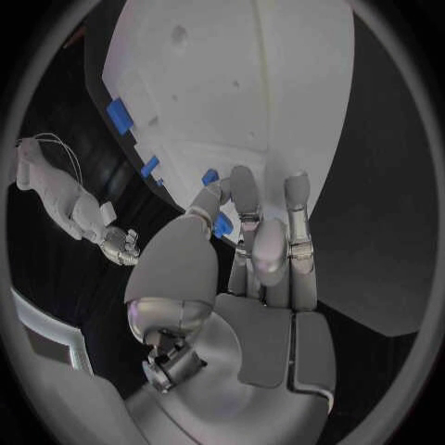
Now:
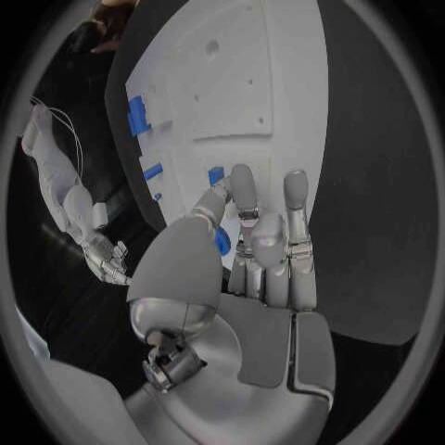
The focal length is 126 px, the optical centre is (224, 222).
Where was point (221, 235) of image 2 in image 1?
[222, 220]
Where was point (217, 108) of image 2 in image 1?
[200, 111]
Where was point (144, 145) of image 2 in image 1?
[135, 134]
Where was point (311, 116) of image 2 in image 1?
[319, 132]
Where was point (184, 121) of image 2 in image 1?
[170, 119]
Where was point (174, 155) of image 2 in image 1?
[167, 148]
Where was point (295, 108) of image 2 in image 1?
[299, 118]
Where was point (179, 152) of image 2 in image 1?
[171, 146]
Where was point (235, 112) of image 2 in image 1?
[222, 119]
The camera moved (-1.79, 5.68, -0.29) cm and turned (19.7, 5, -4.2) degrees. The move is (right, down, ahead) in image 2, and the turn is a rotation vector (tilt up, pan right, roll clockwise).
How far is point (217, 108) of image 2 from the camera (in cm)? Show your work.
In image 1: (200, 111)
Lens distortion: too large to triangulate
Depth ≈ 11.8 cm
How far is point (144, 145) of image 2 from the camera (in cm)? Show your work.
In image 1: (135, 134)
Lens distortion: too large to triangulate
Depth ≈ 25.3 cm
